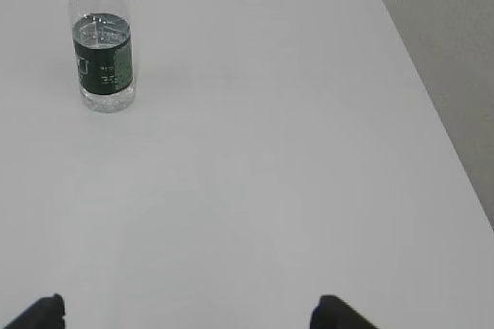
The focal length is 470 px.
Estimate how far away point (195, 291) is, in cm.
38.7
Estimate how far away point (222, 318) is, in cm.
37.4
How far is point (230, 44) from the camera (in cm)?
60.7
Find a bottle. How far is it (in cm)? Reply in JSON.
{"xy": [98, 21], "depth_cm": 44.4}
